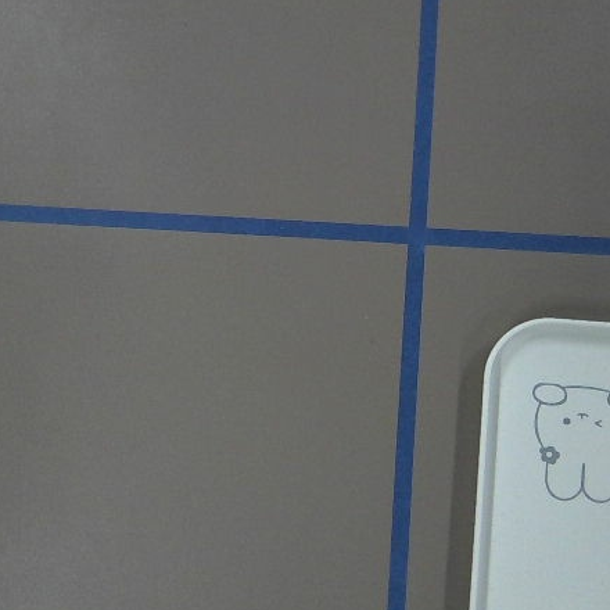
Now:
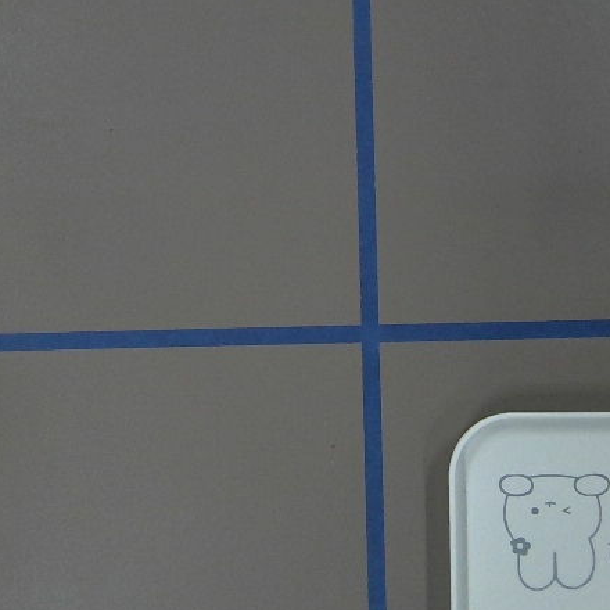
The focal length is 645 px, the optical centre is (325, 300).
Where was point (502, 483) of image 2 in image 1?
[536, 390]
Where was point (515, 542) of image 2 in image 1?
[544, 450]
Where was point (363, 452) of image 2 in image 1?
[401, 350]
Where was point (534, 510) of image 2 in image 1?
[566, 421]
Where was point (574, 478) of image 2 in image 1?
[608, 393]
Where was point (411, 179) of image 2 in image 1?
[468, 90]
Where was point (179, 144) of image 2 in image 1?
[248, 43]
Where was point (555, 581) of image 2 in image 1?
[582, 493]
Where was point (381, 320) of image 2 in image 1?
[428, 224]
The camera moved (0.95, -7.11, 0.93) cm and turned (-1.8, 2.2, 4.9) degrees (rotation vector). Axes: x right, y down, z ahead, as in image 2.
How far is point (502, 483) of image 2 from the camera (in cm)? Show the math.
Match in image 1: (536, 390)
Lens distortion: small
With the camera's turn undone = (536, 390) rotated by (1.8, -2.2, -4.9) degrees = (514, 352)
Shift in y = 352 − 483 = -131 px
Pixels from centre = 352 − 300 = 52 px
Depth = (focal length × move down − pixels from centre × move ahead) ÷ shift = (645 × (-7.11) − 52 × 0.93) ÷ (-131) = (-4585.95 − 48.36) ÷ (-131) = -4634.31 ÷ (-131) = 35.4 cm
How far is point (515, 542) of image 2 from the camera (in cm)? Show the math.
Match in image 1: (544, 450)
Lens distortion: small
With the camera's turn undone = (544, 450) rotated by (1.8, -2.2, -4.9) degrees = (526, 409)
Shift in y = 409 − 542 = -133 px
Pixels from centre = 409 − 300 = 109 px
Depth = (focal length × move down − pixels from centre × move ahead) ÷ shift = (645 × (-7.11) − 109 × 0.93) ÷ (-133) = (-4585.95 − 101.37) ÷ (-133) = -4687.32 ÷ (-133) = 35.2 cm
